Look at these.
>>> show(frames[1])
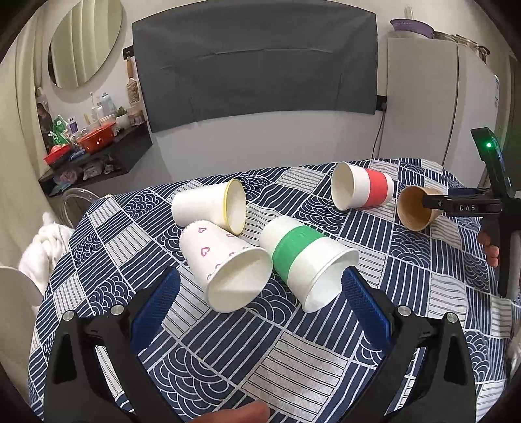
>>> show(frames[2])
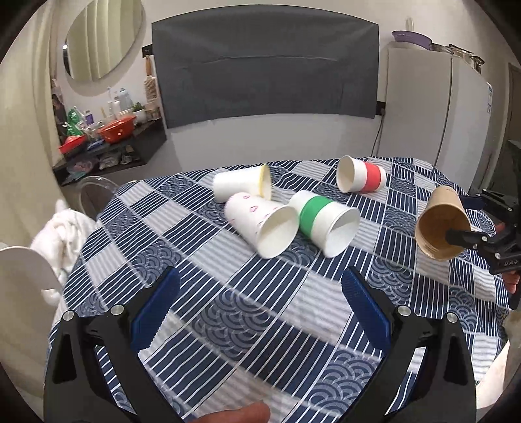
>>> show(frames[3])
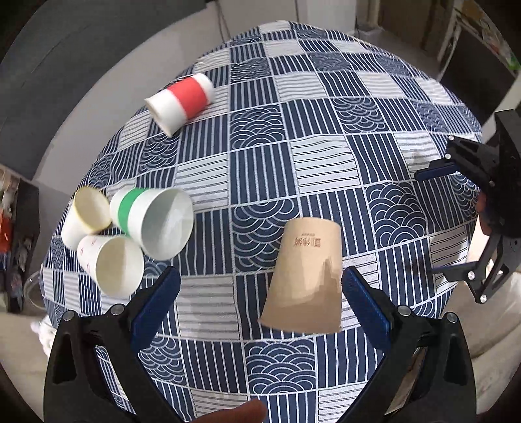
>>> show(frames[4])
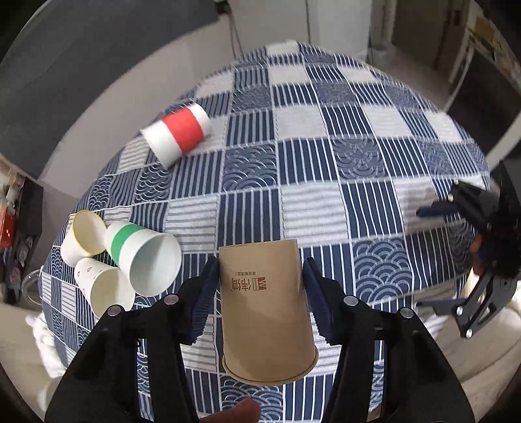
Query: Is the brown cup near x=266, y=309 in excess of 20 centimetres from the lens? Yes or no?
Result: No
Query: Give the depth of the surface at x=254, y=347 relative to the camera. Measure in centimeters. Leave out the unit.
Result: 9.5
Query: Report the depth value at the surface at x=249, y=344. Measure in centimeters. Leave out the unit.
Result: 9.7
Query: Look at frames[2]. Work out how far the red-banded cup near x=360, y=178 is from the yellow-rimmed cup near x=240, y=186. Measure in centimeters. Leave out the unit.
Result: 21.7
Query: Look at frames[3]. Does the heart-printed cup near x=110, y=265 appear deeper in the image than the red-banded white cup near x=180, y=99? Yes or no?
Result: No
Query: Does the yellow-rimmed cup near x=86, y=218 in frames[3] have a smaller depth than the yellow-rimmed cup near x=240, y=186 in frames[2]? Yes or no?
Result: Yes
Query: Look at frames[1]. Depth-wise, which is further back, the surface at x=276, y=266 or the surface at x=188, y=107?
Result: surface at x=188, y=107
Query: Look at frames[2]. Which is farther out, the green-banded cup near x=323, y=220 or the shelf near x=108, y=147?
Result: shelf
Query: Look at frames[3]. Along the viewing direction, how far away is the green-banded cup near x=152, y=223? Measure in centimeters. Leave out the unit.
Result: 21.9
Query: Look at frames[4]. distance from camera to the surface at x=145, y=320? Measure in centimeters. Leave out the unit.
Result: 6.6
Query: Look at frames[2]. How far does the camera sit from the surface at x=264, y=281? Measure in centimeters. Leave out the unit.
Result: 23.7
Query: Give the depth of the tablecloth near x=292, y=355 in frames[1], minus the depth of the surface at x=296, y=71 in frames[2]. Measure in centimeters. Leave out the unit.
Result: -62.4
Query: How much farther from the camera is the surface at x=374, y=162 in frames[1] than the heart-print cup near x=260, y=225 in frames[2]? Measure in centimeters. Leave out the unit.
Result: 18.9
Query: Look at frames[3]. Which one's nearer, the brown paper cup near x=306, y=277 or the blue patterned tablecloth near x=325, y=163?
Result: brown paper cup
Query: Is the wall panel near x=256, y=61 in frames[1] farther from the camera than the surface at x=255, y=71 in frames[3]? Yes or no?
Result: Yes
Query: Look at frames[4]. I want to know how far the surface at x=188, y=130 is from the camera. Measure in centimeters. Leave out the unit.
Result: 24.4
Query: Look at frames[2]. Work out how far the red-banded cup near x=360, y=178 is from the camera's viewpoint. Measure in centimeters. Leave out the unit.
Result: 33.2
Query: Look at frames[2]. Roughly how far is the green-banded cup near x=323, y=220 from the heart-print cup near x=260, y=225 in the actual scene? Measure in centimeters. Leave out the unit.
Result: 7.5
